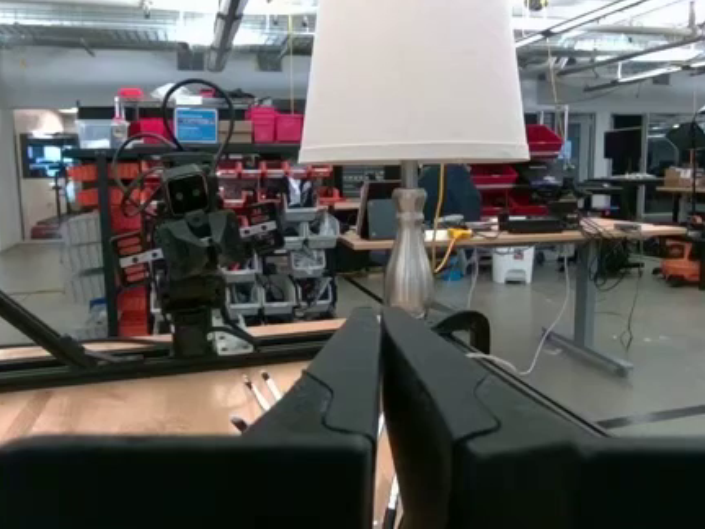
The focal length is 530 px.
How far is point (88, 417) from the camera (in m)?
0.589
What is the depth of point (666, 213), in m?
5.464
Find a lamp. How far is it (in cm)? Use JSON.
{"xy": [415, 102], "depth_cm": 49.3}
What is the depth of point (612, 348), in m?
3.031
